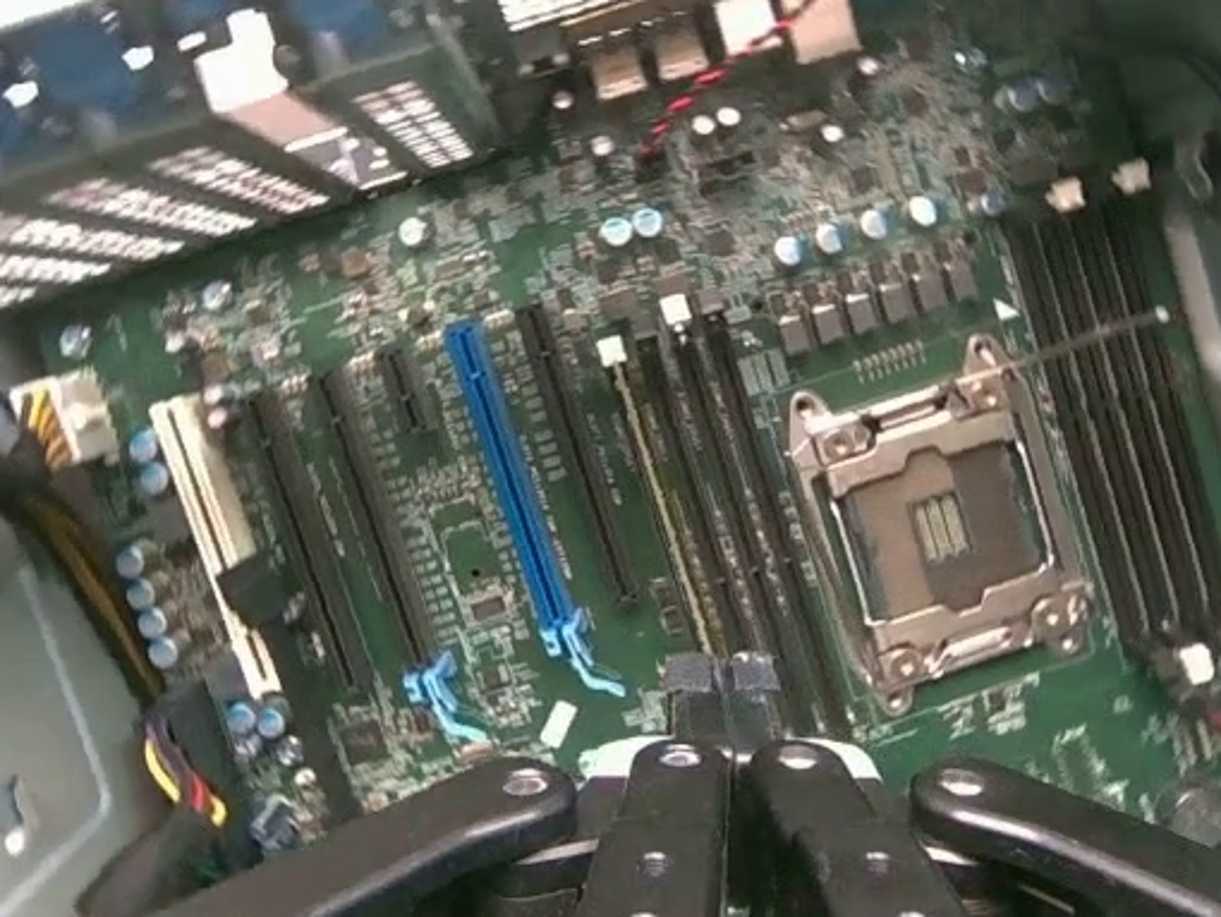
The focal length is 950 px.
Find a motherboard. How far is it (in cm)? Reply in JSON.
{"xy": [788, 357], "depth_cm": 27.8}
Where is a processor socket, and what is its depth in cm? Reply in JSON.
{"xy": [944, 525], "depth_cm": 28.3}
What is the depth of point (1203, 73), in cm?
24.0
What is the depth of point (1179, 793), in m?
0.29
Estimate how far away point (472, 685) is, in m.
0.28
